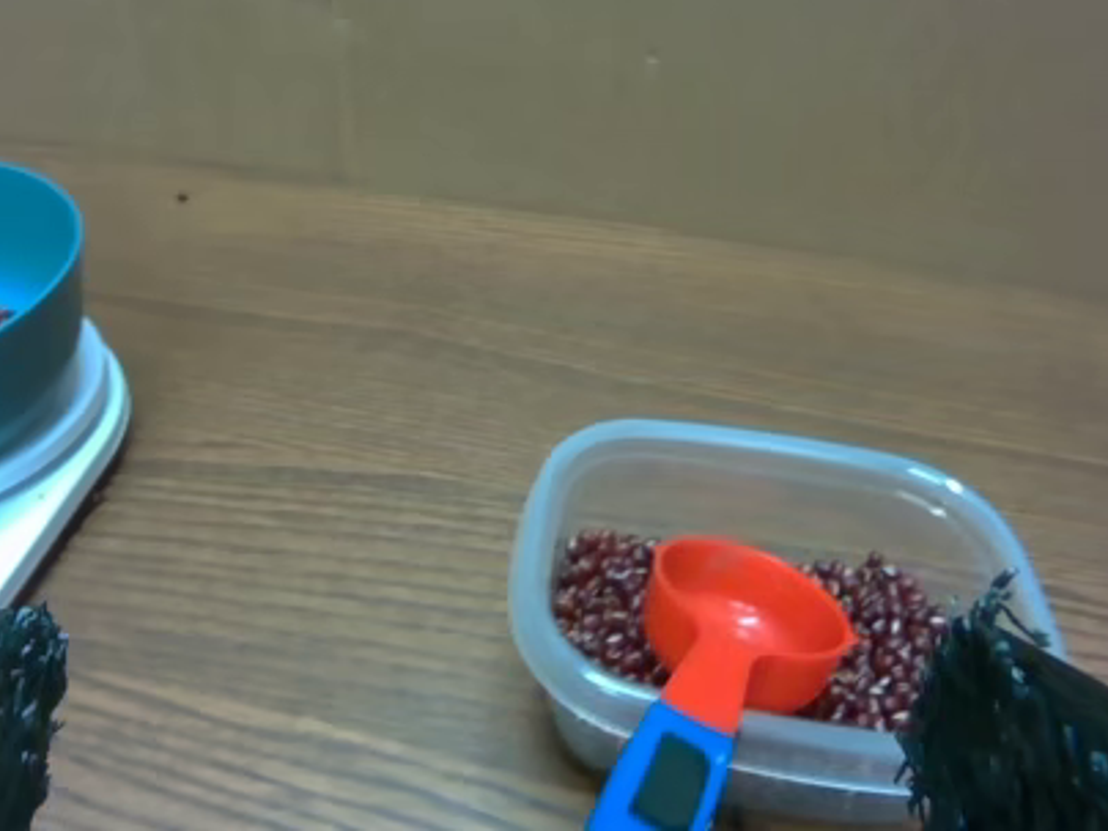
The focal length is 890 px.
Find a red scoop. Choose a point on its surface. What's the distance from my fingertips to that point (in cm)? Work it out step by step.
Where the fingertips would meet: pixel (498, 660), depth ≈ 9.5 cm
Red scoop: pixel (730, 582), depth ≈ 31.2 cm
Forward = object depth − fingertip depth = 31.2 − 9.5 = 21.7 cm
Right of the fingertips ≈ 8.1 cm
Down from the fingertips ≈ 5.3 cm
Distance = √(forward² + right² + down²) = √(21.7² + 8.1² + 5.3²) = 23.8 cm
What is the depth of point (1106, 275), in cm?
54.3
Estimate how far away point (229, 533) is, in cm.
36.2
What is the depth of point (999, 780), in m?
0.082
